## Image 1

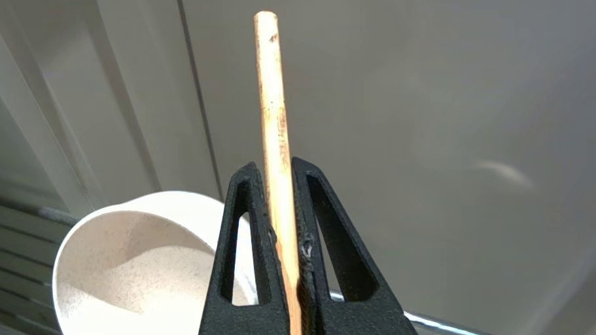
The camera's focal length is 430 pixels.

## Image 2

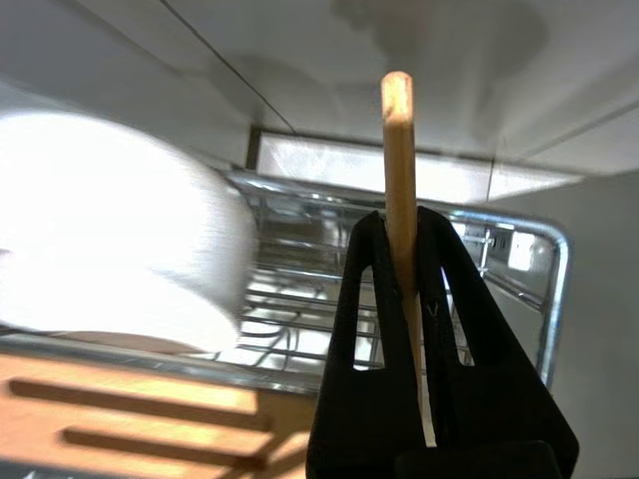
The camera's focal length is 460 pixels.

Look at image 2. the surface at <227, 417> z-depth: 190 mm
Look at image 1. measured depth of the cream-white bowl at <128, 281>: 250 mm
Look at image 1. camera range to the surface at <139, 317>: 247 mm
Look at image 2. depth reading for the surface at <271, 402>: 187 mm
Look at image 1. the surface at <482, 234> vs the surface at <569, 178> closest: the surface at <569, 178>
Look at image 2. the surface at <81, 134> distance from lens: 163 mm
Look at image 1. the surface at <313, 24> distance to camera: 244 mm
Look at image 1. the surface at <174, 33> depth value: 277 mm
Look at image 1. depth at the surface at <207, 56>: 281 mm
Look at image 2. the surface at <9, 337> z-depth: 214 mm
